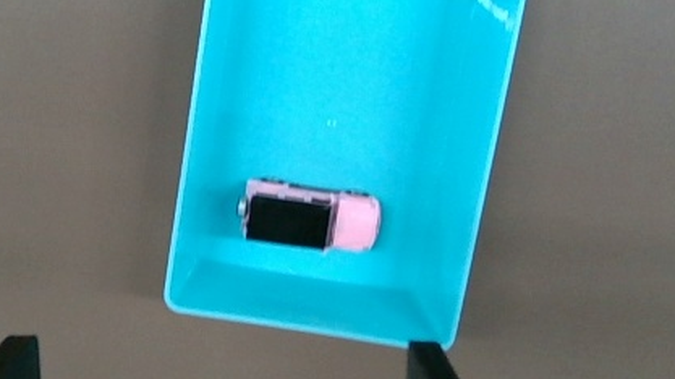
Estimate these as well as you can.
> How far past the fingertips, in the pointing direction, is the jeep at (311, 217) in cm?
38.0 cm
